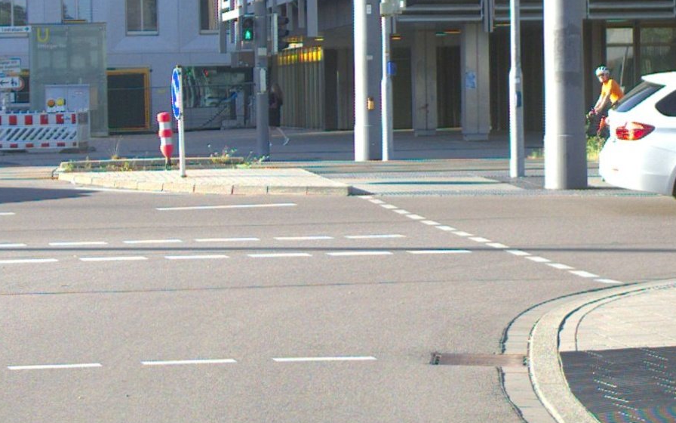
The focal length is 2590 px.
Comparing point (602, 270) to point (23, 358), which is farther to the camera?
point (602, 270)

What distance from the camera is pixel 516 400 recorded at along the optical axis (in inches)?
476

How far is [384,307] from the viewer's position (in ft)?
54.7

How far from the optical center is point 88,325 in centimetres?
1538

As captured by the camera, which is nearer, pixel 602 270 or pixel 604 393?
pixel 604 393

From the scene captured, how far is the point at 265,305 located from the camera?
55.1 feet

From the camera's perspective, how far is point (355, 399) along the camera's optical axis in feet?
39.8

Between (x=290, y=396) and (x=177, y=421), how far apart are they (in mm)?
898

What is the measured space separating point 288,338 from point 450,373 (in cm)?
183

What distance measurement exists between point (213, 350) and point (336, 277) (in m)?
5.02

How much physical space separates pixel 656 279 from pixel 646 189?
6.73m

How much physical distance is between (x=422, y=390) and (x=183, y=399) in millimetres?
1193

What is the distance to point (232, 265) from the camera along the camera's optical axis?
66.2 feet

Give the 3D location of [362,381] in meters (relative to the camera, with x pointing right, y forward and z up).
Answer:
(0.12, 12.85, -0.83)

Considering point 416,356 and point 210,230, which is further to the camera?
point 210,230

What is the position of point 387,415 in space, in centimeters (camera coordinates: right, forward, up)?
(22, 1158, -90)

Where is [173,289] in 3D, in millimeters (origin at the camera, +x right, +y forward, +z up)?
(-1163, 18254, -546)

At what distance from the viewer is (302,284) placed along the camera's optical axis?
18439 millimetres

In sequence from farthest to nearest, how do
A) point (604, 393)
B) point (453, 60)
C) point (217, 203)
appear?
point (453, 60) > point (217, 203) > point (604, 393)

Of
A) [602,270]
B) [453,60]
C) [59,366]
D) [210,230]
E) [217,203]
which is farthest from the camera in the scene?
[453,60]

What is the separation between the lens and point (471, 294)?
1771cm

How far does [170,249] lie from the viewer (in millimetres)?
21982

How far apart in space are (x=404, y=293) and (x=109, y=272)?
2788 millimetres
